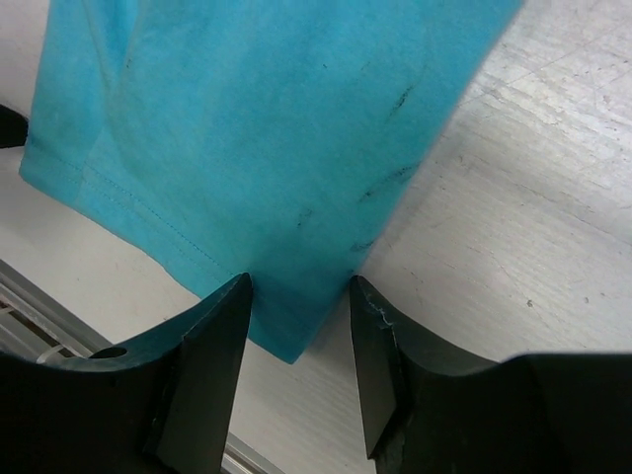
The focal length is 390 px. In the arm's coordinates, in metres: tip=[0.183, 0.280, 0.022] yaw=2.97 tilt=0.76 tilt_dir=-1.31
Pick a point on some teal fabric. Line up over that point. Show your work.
Teal fabric: at (238, 135)
Going straight down, the gripper lands at: (301, 284)
Offset right in the image: about -0.023 m
Offset up in the image: about 0.056 m
Image right, in the arm's axes = (cos(yaw), sin(yaw)) = (cos(2.97), sin(2.97)) = (-0.985, 0.171)
Image up, in the arm's axes = (-sin(yaw), cos(yaw)) = (-0.171, -0.985)
Move = offset right * image right + offset up * image up = -0.023 * (-0.985, 0.171) + 0.056 * (-0.171, -0.985) = (0.013, -0.059) m
Target = tip + move = (0.183, 0.280) + (0.013, -0.059) = (0.196, 0.221) m
Distance to move = sqrt(0.013^2 + (-0.059)^2) = 0.060 m
Lined up before the move (within 0.02 m)? 0.060 >= 0.02, so no
